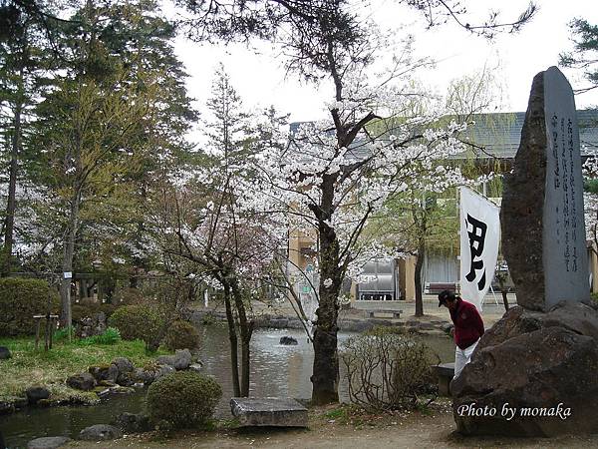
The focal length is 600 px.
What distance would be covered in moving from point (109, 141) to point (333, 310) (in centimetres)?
1046

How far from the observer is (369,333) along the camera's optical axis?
796 cm

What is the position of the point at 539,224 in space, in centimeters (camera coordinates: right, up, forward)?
(230, 0, 577)

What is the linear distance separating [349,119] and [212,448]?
567 centimetres

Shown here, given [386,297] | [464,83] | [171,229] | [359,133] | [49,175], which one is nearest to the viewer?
[359,133]

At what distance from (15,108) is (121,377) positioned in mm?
8517

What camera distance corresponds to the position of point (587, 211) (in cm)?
1784

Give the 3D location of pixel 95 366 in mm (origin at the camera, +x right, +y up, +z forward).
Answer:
(-4061, -2830, 12000)

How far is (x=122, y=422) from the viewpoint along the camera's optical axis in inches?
318

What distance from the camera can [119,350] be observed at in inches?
541

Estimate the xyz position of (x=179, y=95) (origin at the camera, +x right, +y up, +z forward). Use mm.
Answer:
(-5000, 5418, 25281)

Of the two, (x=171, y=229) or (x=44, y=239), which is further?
(x=44, y=239)

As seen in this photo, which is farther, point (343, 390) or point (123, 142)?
point (123, 142)

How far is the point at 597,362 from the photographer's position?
514 centimetres

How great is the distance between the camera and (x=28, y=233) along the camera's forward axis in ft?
59.8

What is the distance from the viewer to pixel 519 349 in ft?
17.3

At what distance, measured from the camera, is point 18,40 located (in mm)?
6281

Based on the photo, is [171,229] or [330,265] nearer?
[330,265]

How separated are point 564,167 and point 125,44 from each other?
4631 millimetres

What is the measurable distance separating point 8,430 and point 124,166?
358 inches

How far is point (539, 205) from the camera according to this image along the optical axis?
5.78 m

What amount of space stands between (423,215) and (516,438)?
15.4 m

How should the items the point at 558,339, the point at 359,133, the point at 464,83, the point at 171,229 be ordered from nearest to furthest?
the point at 558,339 < the point at 359,133 < the point at 171,229 < the point at 464,83
